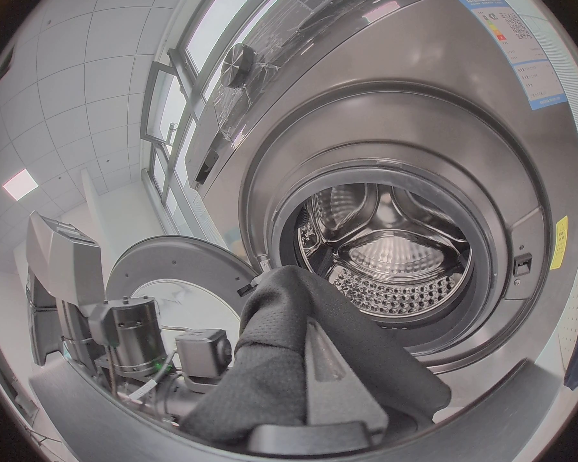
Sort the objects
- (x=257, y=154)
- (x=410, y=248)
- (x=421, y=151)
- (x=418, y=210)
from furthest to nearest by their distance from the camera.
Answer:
1. (x=410, y=248)
2. (x=418, y=210)
3. (x=257, y=154)
4. (x=421, y=151)

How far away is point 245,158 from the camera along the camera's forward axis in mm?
220

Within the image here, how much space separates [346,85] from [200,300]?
379mm

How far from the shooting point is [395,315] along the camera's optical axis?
282mm

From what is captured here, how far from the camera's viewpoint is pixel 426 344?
171mm

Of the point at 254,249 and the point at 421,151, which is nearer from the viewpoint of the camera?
the point at 421,151

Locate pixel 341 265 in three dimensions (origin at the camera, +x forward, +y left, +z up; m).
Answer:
(0.567, -0.185, -0.122)

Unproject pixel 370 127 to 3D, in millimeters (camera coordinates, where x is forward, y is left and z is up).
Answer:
(123, -71, 91)

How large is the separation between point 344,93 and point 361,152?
5.6 centimetres

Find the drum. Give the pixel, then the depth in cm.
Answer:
(387,253), 46.3 cm

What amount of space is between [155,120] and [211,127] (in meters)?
2.874

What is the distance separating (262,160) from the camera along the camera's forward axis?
0.211m

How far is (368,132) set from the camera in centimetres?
12.6

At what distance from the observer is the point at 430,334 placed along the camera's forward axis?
7.03 inches

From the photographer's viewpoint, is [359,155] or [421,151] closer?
[421,151]

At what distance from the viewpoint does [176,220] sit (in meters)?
3.209

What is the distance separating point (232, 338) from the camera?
0.934 ft

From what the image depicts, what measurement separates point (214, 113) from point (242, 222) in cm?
19.0
